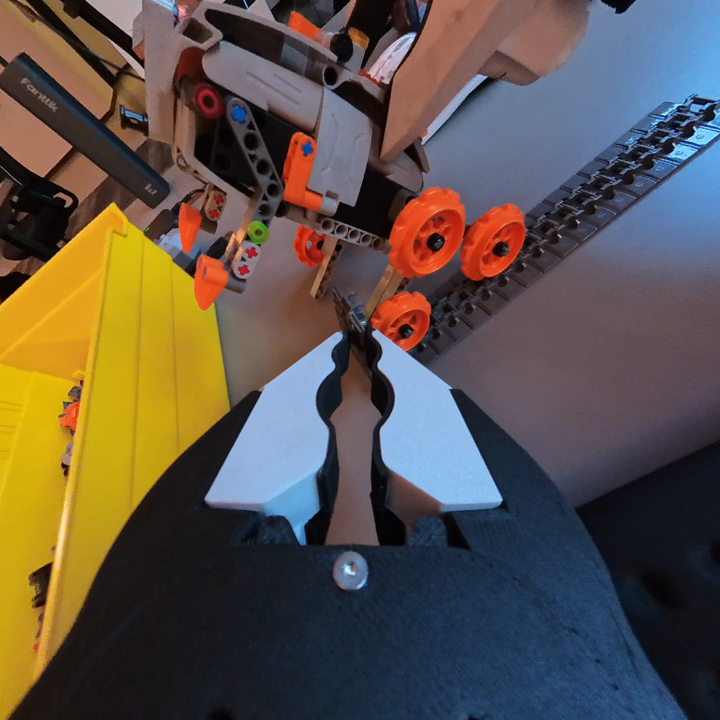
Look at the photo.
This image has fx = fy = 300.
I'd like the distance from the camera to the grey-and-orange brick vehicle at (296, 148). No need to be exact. 108 millimetres
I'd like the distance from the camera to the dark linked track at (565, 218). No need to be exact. 176 millimetres
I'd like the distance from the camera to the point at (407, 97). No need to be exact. 110 millimetres
